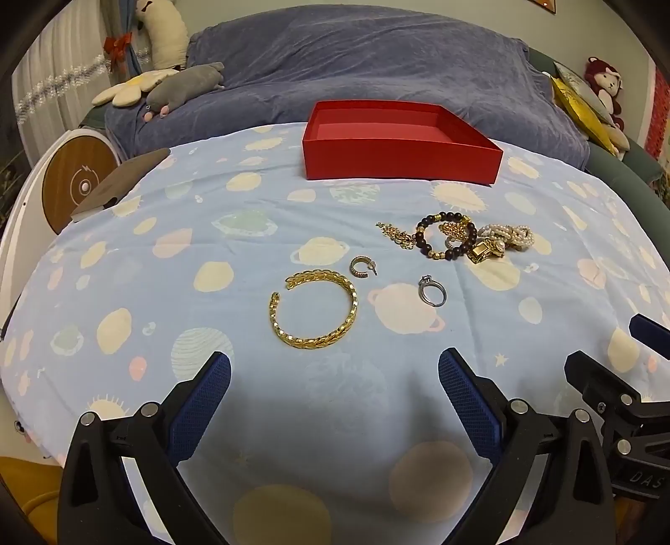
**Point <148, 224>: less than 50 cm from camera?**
Yes

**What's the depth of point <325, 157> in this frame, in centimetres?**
It's about 26 cm away.

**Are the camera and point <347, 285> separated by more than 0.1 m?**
Yes

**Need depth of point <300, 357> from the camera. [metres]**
Maybe 0.15 m.

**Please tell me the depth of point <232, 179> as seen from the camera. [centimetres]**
Approximately 30 cm.

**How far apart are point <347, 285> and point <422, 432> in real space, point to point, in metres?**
My estimate is 0.11 m.

